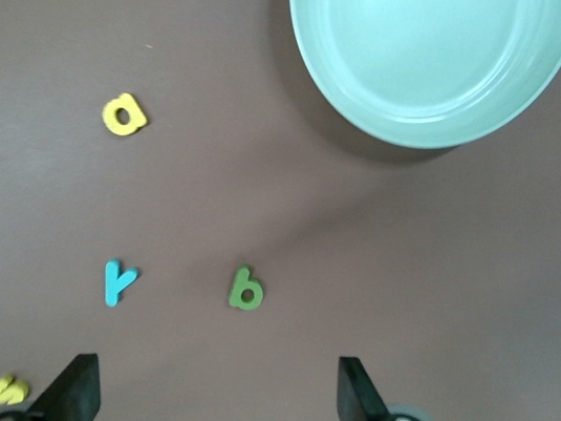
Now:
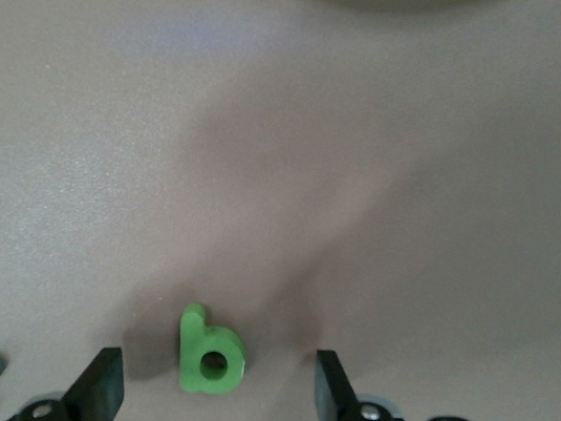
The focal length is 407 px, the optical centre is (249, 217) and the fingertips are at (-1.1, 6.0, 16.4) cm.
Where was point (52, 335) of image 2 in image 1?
[169, 264]
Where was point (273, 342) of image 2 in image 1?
[278, 289]
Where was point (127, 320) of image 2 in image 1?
[209, 265]
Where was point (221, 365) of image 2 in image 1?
[250, 296]
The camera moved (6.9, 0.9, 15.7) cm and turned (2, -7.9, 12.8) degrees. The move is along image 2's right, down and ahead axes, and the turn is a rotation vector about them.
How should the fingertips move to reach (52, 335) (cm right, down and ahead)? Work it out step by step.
Match in image 1: (169, 264)
Lens distortion: small
Without the rotation = (169, 264) rotated by (-2, 7.9, -12.8) degrees = (239, 288)
Shift in x = 239 − 52 = 187 px
Pixels from centre = 239 − 249 = -10 px
Depth = (focal length × move right − pixels from centre × move ahead) / shift = (407 × 6.9 − (-10) × 15.7) / 187 = (2808.3 − (-157)) / 187 = 2965.3 / 187 = 15.9 cm
Right of the camera = (x − centre x) × depth / focal length = (52 − 249) × 15.9 / 407 = -7.7 cm
Down from the camera = (y − centre y) × depth / focal length = (335 − 217) × 15.9 / 407 = 4.6 cm
Offset = (right, down, depth) − fingertips = (-7.7, 4.6, 15.9) − (-1.1, 6.0, 16.4) = (-6.6, -1.4, -0.5) cm
Between the fingers? no
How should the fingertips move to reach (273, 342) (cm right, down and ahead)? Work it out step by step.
Match in image 1: (278, 289)
Lens distortion: small
Without the rotation = (278, 289) rotated by (-2, 7.9, -12.8) degrees = (353, 291)
Shift in x = 353 − 273 = 80 px
Pixels from centre = 353 − 249 = 104 px
Depth = (focal length × move right − pixels from centre × move ahead) / shift = (407 × 6.9 − 104 × 15.7) / 80 = (2808.3 − 1632.8) / 80 = 1175.5 / 80 = 14.7 cm
Right of the camera = (x − centre x) × depth / focal length = (273 − 249) × 14.7 / 407 = 0.9 cm
Down from the camera = (y − centre y) × depth / focal length = (342 − 217) × 14.7 / 407 = 4.5 cm
Offset = (right, down, depth) − fingertips = (0.9, 4.5, 14.7) − (-1.1, 6.0, 16.4) = (2.0, -1.5, -1.7) cm
Between the fingers? maybe
